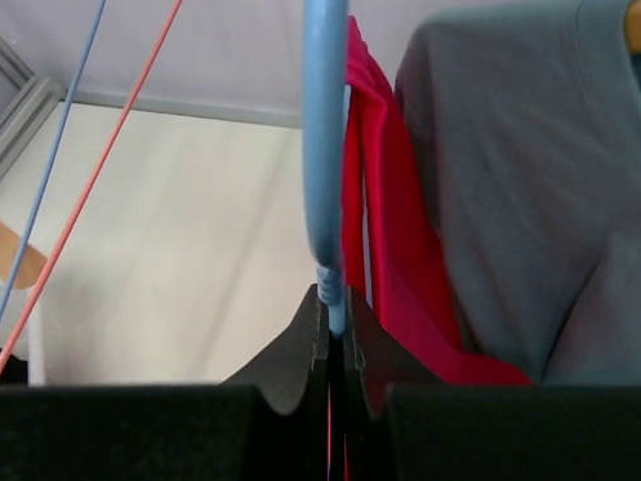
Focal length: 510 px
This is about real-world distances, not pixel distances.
pixel (10, 34) to pixel (34, 115) dist	122 mm.
pixel (160, 56) camera range	709 mm.
measured distance pixel (473, 341) to pixel (53, 334)	503 mm.
depth at pixel (53, 334)	611 mm.
